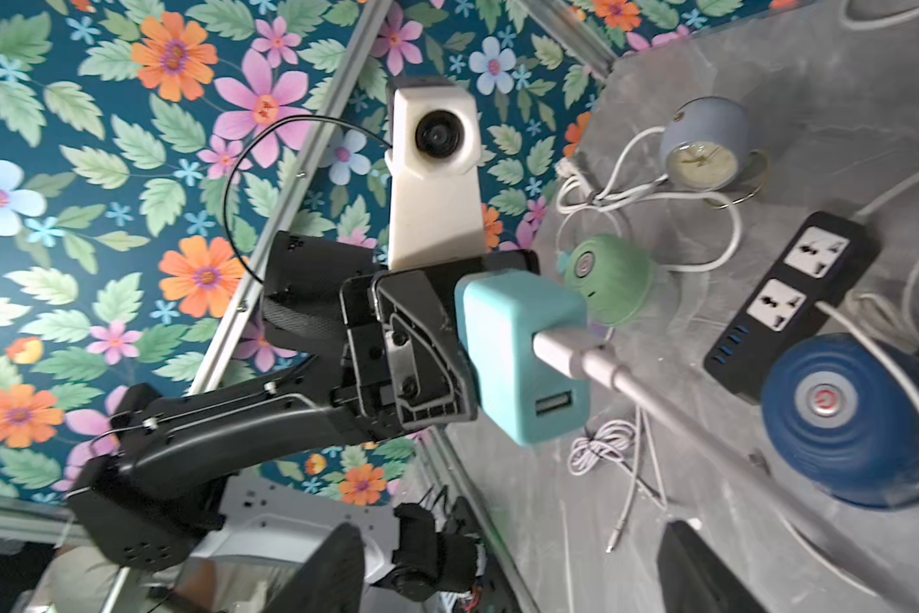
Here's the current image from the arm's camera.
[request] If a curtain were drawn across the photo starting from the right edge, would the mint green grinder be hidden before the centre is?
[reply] yes
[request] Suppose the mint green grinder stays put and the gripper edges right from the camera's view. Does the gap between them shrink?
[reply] yes
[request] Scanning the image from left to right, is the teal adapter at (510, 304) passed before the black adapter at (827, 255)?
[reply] yes
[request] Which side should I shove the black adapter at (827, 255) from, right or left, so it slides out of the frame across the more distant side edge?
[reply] right
